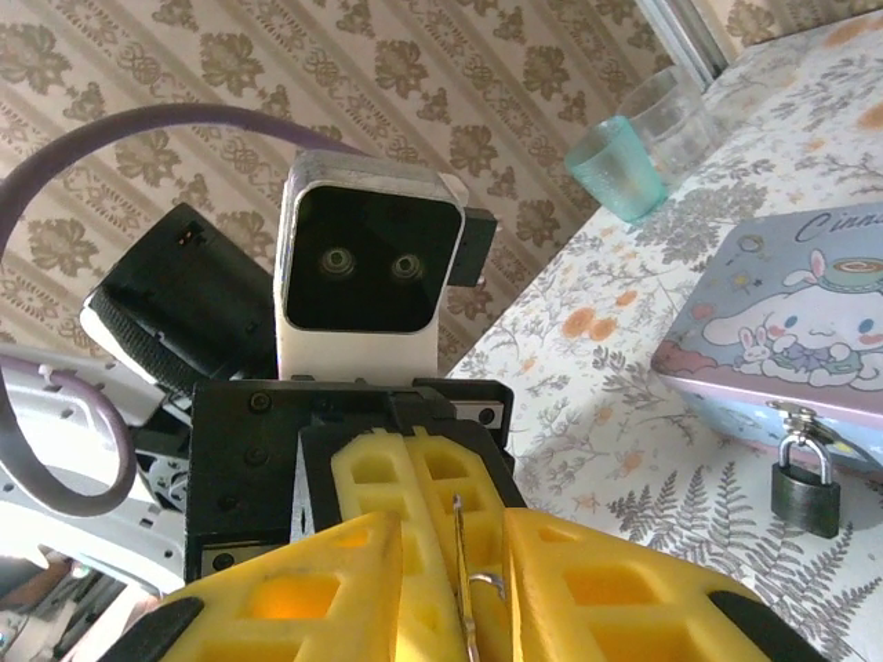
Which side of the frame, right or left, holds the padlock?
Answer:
Right.
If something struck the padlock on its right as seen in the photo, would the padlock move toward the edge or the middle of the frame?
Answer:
The middle.
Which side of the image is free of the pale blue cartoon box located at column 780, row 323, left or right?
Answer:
Left.
